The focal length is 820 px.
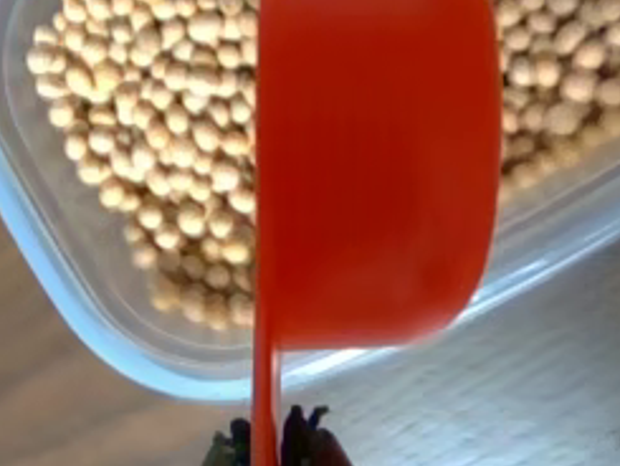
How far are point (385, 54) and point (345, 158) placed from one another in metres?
0.012

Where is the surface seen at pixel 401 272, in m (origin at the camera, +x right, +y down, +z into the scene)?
(0.010, 0.004, 0.090)

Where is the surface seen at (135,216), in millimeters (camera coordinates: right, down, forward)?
(-41, -4, 192)

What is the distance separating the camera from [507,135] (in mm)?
180

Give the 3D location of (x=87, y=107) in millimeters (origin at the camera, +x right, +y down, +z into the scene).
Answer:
(-53, -30, 191)

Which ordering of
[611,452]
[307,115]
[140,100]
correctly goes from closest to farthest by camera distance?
[307,115], [140,100], [611,452]

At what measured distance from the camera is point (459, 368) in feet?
0.787

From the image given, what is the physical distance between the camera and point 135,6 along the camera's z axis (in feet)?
0.607

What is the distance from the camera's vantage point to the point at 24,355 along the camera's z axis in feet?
0.861

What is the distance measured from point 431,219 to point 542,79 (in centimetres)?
9.8

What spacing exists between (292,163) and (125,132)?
0.380ft

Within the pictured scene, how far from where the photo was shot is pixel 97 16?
18.2 cm

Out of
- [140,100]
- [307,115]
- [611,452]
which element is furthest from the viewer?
[611,452]

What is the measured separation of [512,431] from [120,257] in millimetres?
126

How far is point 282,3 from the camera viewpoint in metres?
0.088

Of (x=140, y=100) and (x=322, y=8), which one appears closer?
(x=322, y=8)

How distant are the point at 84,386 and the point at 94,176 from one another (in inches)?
3.87

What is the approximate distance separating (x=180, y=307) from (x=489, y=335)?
0.096 meters

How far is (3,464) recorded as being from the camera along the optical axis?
27.0cm

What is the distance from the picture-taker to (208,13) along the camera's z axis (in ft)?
0.601

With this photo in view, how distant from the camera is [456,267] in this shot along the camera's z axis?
0.092 metres

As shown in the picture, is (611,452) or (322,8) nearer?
(322,8)

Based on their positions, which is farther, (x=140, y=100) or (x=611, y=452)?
(x=611, y=452)
